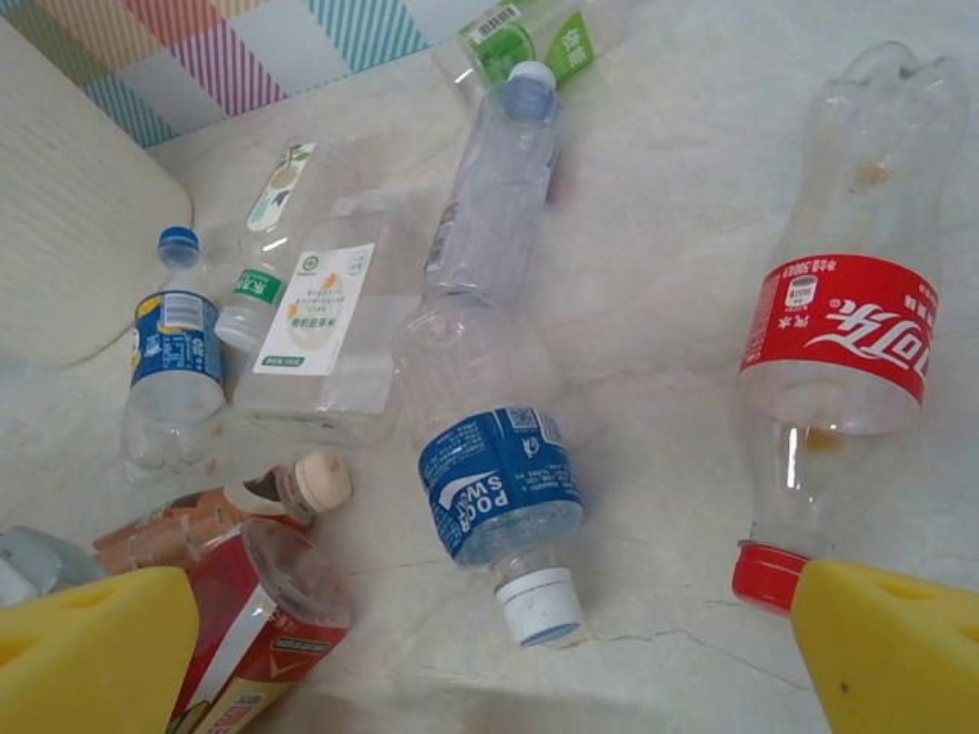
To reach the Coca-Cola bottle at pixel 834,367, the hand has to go right.
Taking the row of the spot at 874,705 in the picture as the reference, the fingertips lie above it.
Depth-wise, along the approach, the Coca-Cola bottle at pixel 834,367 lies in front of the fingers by 4.6 inches.
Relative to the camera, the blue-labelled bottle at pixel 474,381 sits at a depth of 10.9 inches.
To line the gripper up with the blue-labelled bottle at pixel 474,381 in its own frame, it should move 0.2 inches to the left and 2.2 inches down.
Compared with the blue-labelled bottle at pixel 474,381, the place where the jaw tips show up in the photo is lower.
